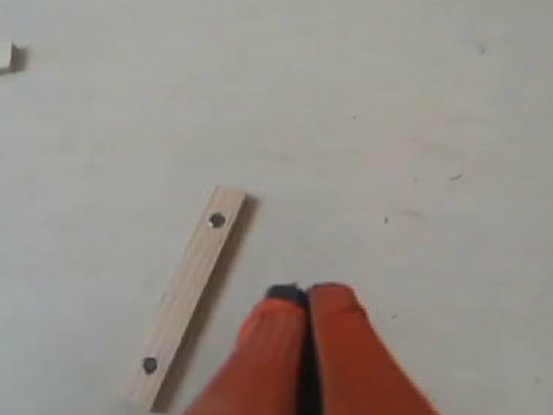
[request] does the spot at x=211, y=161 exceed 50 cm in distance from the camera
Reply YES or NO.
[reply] NO
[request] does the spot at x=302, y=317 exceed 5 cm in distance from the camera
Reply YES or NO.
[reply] YES
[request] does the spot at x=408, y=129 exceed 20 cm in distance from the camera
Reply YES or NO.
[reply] YES
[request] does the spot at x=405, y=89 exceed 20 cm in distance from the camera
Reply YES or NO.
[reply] YES
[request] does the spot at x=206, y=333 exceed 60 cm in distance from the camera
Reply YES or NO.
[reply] NO
